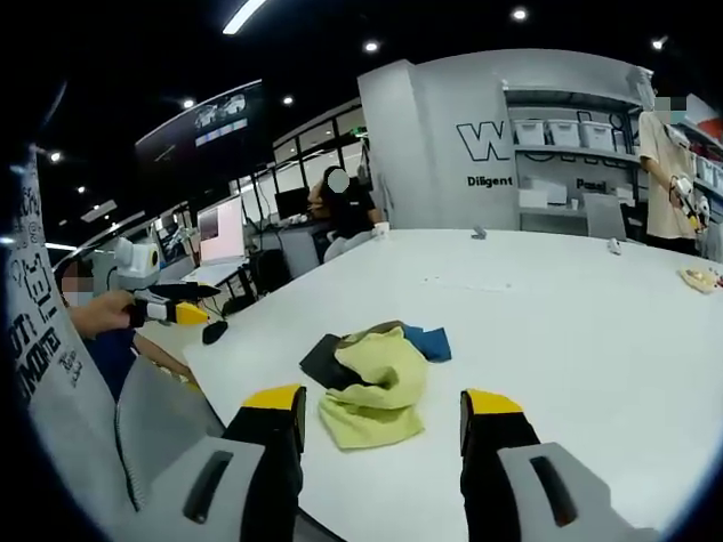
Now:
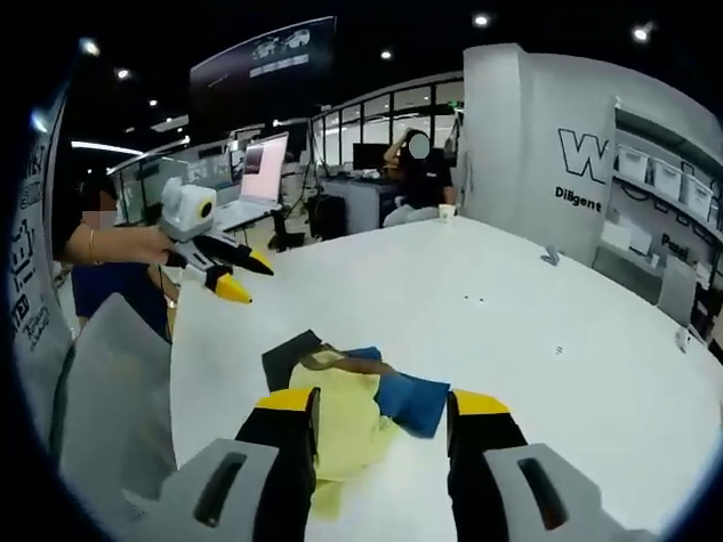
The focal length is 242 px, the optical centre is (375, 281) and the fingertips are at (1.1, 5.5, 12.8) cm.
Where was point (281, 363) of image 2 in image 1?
[318, 361]
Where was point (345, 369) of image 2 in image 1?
[376, 332]
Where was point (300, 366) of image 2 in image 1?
[339, 350]
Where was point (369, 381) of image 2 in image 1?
[395, 332]
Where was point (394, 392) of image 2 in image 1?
[412, 335]
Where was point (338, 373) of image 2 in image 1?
[373, 335]
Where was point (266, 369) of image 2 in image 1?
[307, 371]
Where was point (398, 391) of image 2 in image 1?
[414, 335]
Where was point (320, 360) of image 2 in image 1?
[351, 340]
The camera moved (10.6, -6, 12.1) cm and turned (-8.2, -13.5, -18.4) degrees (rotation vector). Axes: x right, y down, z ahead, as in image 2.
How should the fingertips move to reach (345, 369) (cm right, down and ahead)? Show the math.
Same point in image 1: (376, 332)
Lens distortion: small
Without the rotation = (376, 332) rotated by (8.2, 13.5, 18.4) degrees = (422, 305)
Shift in x = 422 - 345 = 77 px
Pixels from centre = 422 - 375 = 47 px
Depth = (focal length × move right - pixels from centre × move ahead) / shift = (242 × 10.6 - 47 × 12.1) / 77 = (2565.2 - 568.7) / 77 = 1996.5 / 77 = 25.9 cm
Right of the camera ≈ -3.3 cm
Down from the camera ≈ 9.9 cm
From the fingertips = (right, down, depth) - fingertips = (-3.3, 9.9, 25.9) - (1.1, 5.5, 12.8) = (-4.4, 4.4, 13.1) cm
Would closing now pinch that exact spot? no
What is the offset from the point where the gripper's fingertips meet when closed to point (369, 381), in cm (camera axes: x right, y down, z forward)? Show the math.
Same point in image 1: (395, 332)
Lens distortion: small
Without the rotation = (395, 332) rotated by (8.2, 13.5, 18.4) degrees = (440, 311)
Shift in x = 440 - 369 = 71 px
Pixels from centre = 440 - 375 = 65 px
Depth = (focal length × move right - pixels from centre × move ahead) / shift = (242 × 10.6 - 65 × 12.1) / 71 = (2565.2 - 786.5) / 71 = 1778.7 / 71 = 25.1 cm
Right of the camera ≈ -0.6 cm
Down from the camera ≈ 11.0 cm
From the fingertips = (right, down, depth) - fingertips = (-0.6, 11.0, 25.1) - (1.1, 5.5, 12.8) = (-1.7, 5.5, 12.3) cm
Would closing now pinch that exact spot? no
